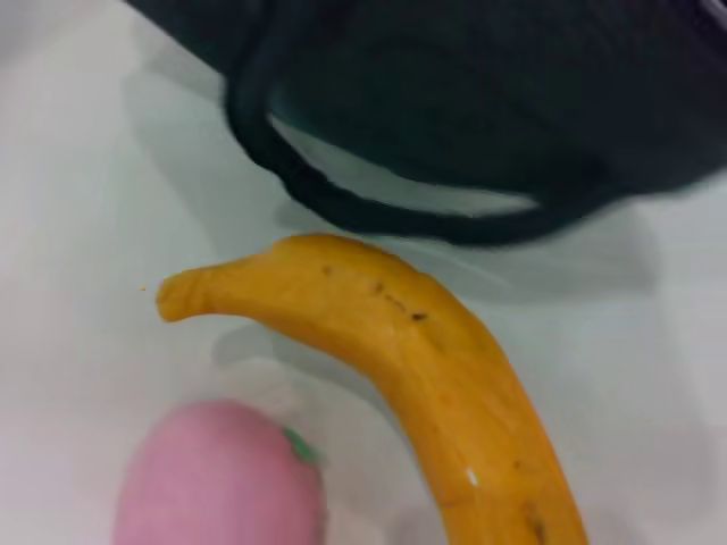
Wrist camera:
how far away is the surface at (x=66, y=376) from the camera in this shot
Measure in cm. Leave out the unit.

23.4

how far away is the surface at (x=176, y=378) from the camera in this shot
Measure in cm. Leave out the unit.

24.2

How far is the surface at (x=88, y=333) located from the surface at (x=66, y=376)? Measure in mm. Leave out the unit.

16

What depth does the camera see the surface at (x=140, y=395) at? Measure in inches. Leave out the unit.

9.3

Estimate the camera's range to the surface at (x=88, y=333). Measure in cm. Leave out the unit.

24.1

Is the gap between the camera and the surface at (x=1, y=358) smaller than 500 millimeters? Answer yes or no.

yes

